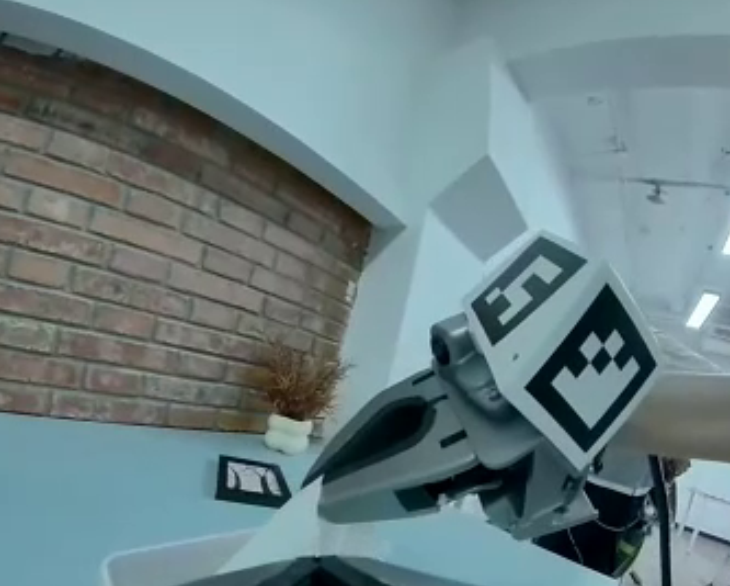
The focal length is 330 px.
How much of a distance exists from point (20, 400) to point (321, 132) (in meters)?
0.825

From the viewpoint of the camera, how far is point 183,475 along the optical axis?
386 millimetres

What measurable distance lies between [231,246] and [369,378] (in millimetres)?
497

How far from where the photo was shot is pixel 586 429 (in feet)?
0.389

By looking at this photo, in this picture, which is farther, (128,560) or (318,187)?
(318,187)

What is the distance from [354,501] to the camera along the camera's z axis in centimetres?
14.5

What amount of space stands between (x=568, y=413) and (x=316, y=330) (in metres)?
0.838

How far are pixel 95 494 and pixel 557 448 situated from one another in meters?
0.437

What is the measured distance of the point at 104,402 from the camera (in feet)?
1.623

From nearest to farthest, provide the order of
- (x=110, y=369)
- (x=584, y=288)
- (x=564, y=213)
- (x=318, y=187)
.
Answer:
(x=584, y=288)
(x=110, y=369)
(x=318, y=187)
(x=564, y=213)

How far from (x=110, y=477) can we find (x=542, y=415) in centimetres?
47.4

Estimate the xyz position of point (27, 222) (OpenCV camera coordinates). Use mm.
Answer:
(-568, -172, 425)

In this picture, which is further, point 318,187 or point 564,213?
point 564,213

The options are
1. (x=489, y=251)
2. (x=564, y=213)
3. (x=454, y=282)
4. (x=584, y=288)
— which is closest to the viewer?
(x=584, y=288)

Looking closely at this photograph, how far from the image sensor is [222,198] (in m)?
0.724

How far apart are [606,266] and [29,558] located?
0.408 m

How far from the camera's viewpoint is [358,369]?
3.065 ft

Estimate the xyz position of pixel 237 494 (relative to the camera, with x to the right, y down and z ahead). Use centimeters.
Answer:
(-16.8, 26.4, 36.1)

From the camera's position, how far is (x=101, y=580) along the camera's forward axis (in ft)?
0.332

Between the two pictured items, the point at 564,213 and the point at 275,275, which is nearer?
the point at 275,275

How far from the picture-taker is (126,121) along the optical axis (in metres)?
0.564

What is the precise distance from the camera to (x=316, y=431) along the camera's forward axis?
91.5 centimetres

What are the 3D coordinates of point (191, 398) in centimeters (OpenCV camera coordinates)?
(-38.0, 21.6, 63.6)
